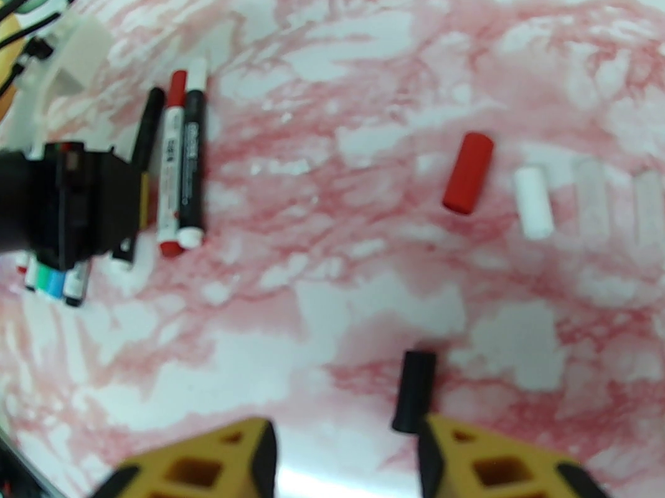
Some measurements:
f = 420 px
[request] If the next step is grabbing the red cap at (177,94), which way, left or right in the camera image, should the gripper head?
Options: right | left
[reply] left
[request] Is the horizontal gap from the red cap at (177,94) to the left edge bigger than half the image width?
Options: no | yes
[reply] no
